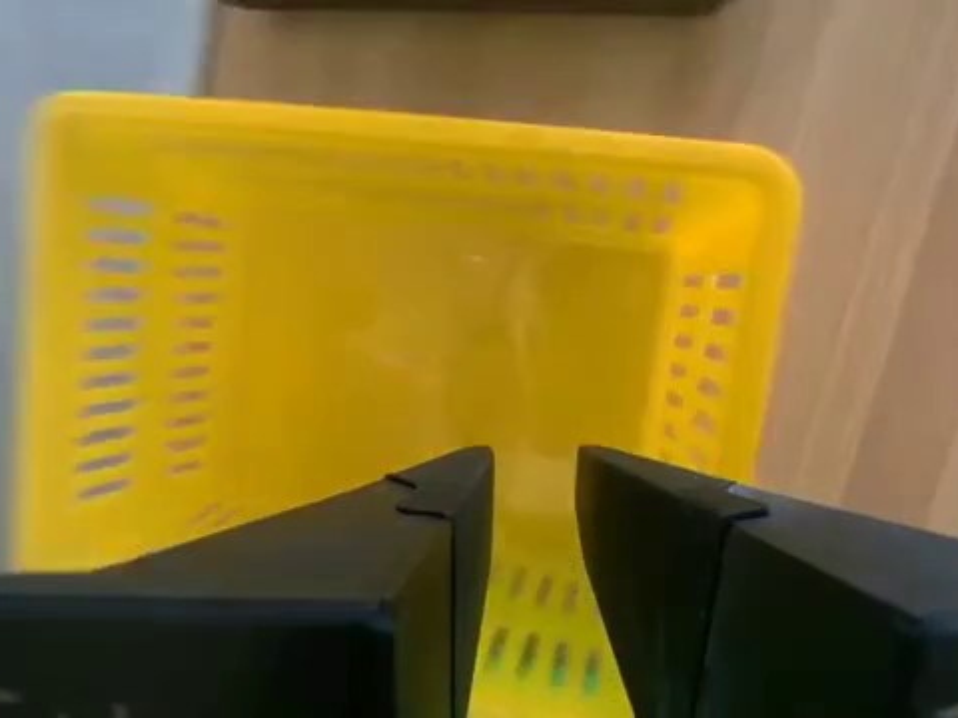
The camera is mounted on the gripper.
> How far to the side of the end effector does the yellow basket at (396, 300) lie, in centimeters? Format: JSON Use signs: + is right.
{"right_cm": -3.7}
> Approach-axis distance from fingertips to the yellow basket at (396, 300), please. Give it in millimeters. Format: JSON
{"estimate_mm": 111}
